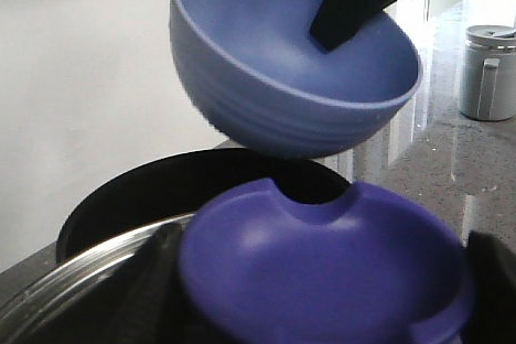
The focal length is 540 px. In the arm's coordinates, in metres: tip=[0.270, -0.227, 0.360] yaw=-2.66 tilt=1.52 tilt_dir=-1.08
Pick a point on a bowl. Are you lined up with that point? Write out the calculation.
Bowl: pixel (290, 98)
Spot straight below the gripper: (327, 266)
Offset right in the image: about -0.016 m
Offset up in the image: about 0.131 m
Image right, in the arm's axes = (cos(yaw), sin(yaw)) = (cos(-2.66), sin(-2.66)) = (-0.886, -0.463)
Image up, in the arm's axes = (-sin(yaw), cos(yaw)) = (0.463, -0.886)
Move = offset right * image right + offset up * image up = -0.016 * (-0.886, -0.463) + 0.131 * (0.463, -0.886) = (0.075, -0.109) m
Goal = tip + move = (0.270, -0.227) + (0.075, -0.109) = (0.345, -0.336) m
Distance to move = sqrt(0.075^2 + (-0.109)^2) = 0.132 m
Lined up (within 0.02 m)? 0.132 >= 0.02, so no
